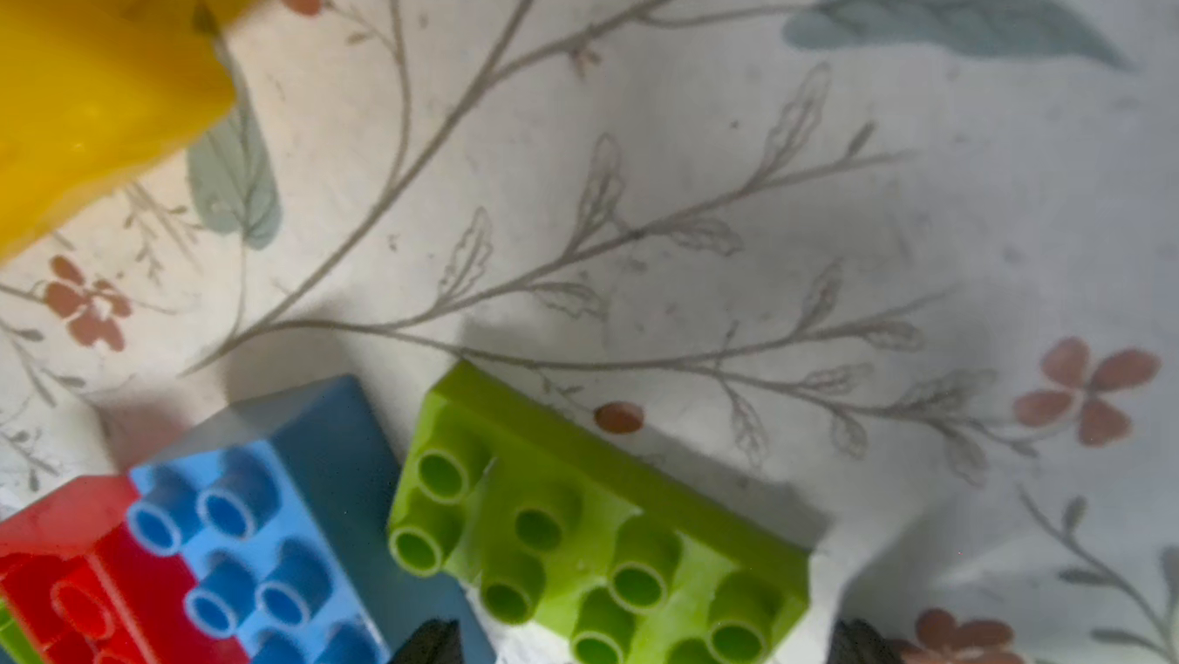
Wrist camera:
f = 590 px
Q1. Estimate the lime brick near 599,542's real width, not how big it looks in the image. (in centimeters)
A1. I'd say 3 cm.

Q2. Whats the length of the lime brick near 599,542
(in centimeters)
A2. About 6 cm.

Q3. Tell me how far into the scene the lime brick near 599,542 sits, measured from the camera. (in centimeters)
A3. Its depth is about 9 cm.

